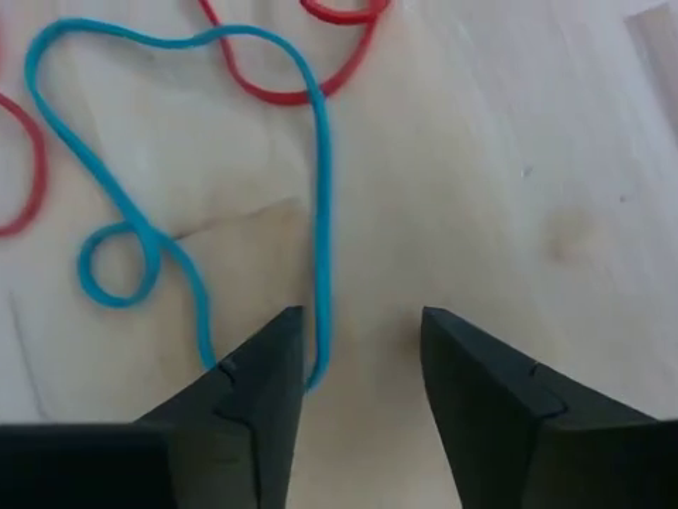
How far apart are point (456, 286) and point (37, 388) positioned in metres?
0.103

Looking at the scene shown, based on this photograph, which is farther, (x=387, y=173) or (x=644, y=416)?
(x=387, y=173)

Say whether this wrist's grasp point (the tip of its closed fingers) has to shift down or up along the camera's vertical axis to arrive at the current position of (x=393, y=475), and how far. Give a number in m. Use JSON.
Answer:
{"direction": "down", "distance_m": 0.032}

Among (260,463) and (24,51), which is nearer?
(260,463)

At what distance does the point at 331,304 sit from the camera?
10.7 centimetres

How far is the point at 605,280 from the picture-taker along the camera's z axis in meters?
0.105

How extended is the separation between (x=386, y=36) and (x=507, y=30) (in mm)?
28

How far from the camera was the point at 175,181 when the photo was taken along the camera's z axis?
0.358 ft

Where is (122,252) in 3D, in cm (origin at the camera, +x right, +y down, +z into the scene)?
(-5.2, -0.1, 10.9)

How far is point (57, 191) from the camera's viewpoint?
110 millimetres

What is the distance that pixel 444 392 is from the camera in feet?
0.300

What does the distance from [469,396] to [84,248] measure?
0.306 feet

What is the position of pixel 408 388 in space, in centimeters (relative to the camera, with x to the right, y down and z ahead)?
(1.6, 3.0, 10.5)

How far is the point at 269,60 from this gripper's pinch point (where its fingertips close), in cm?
6.9

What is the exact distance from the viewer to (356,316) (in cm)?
10.6

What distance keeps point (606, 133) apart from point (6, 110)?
145 millimetres

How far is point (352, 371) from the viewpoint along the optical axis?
4.17 inches

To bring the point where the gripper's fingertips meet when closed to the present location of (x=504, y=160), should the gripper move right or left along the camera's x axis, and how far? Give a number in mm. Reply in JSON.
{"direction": "right", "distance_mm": 31}

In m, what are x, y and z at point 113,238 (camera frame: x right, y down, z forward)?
(-0.054, -0.004, 0.109)

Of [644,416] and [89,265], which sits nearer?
[644,416]

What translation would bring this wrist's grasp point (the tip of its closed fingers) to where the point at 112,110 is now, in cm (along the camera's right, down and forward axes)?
(-6.3, -5.3, 0.1)

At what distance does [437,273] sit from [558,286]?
0.090 ft

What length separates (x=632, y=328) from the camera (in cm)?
10.4

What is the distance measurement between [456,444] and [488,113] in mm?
72

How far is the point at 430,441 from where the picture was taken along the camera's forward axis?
0.105 m
